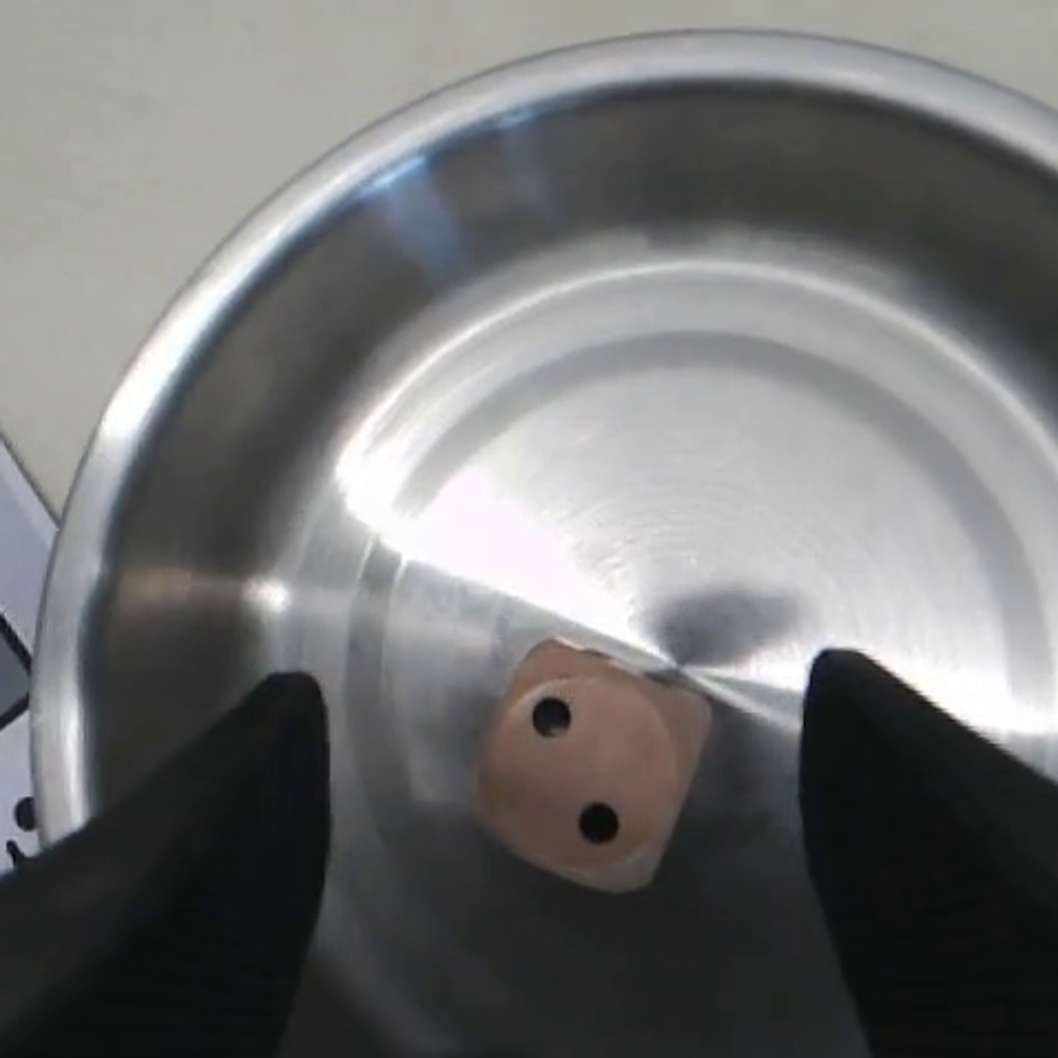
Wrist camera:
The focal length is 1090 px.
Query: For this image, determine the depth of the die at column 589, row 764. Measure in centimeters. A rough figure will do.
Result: It's about 15 cm away.
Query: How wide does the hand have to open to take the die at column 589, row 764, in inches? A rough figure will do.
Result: It measures about 1 in.
